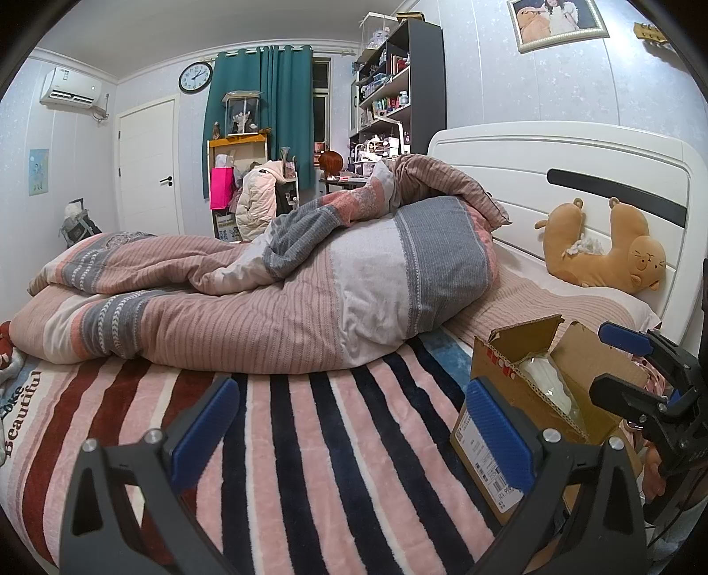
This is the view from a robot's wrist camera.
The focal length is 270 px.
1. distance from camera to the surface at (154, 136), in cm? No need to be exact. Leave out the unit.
204
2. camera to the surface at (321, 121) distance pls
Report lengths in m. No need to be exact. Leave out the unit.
2.61
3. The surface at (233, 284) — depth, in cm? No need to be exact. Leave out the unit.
54
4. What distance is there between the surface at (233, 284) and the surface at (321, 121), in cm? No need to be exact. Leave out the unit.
287
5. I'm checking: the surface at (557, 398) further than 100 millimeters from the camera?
yep
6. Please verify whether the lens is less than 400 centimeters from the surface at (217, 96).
yep
